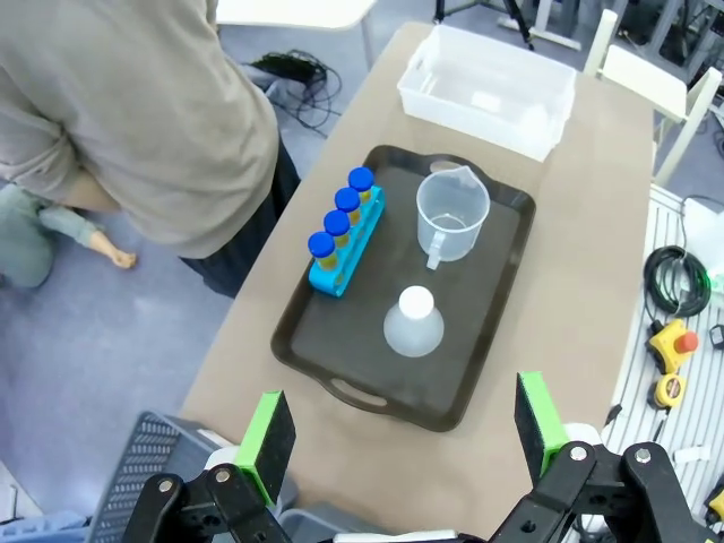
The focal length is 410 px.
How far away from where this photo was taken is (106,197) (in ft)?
1.94

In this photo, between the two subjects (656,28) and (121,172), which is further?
(656,28)

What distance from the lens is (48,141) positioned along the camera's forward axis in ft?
1.31

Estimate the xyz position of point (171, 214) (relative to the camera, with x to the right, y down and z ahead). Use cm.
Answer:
(-32.3, -10.6, 62.9)

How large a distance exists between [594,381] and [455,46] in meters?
0.67

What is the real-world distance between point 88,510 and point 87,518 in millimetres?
152

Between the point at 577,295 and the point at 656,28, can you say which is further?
the point at 656,28

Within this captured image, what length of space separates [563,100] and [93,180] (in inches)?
32.68

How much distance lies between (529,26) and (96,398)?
2.99 m

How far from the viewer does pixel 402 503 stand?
507mm

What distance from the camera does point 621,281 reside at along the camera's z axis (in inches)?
22.83

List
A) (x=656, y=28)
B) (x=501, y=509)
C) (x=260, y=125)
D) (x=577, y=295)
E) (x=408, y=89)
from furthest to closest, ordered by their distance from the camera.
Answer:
(x=656, y=28) > (x=260, y=125) > (x=408, y=89) > (x=577, y=295) > (x=501, y=509)

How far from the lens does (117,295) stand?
66.17 inches

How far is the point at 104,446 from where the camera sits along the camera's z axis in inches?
56.75

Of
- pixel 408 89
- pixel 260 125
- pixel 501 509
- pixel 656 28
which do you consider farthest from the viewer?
pixel 656 28

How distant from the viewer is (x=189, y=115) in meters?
0.52

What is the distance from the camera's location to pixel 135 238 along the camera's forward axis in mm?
1773

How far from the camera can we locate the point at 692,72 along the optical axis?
1627 mm

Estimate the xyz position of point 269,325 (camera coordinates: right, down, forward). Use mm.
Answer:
(-144, 72, 611)

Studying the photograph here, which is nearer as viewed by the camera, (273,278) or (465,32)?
(273,278)

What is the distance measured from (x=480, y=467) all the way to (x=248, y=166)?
1.986ft

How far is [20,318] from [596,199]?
2.58m

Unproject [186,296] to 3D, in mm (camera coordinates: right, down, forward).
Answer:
(-762, 82, 1642)
